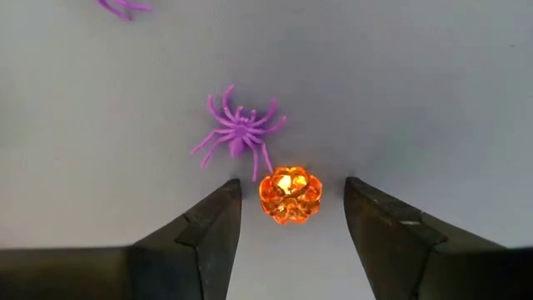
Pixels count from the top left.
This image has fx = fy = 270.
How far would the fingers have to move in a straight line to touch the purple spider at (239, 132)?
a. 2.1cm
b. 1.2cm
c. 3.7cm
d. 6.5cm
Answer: c
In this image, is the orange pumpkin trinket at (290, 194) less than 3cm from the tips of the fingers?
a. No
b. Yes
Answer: b
